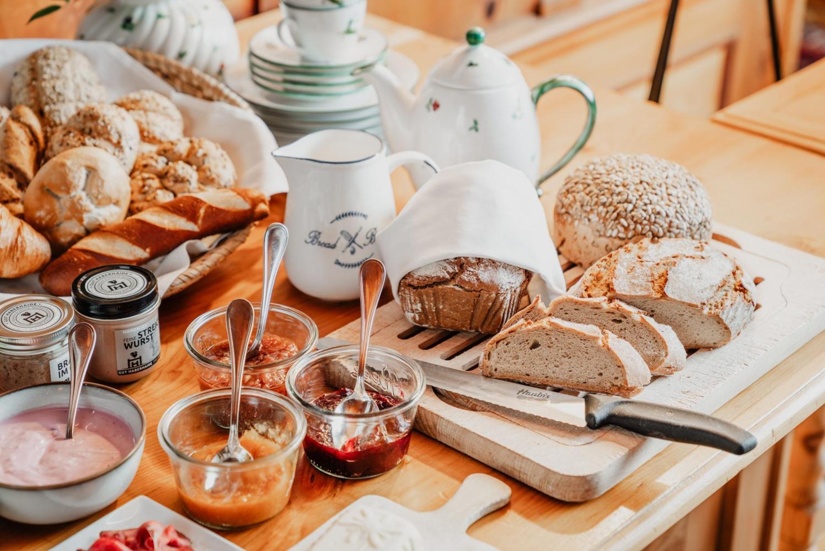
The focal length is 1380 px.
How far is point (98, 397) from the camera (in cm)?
106.5
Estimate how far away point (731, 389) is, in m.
1.160
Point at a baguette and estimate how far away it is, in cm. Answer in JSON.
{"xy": [156, 233], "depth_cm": 125.0}
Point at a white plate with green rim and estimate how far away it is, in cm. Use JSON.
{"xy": [316, 105], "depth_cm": 152.0}
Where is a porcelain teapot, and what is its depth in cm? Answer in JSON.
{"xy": [472, 109], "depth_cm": 135.2}
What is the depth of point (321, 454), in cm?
107.9
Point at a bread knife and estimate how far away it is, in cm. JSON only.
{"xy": [588, 409], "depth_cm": 108.9}
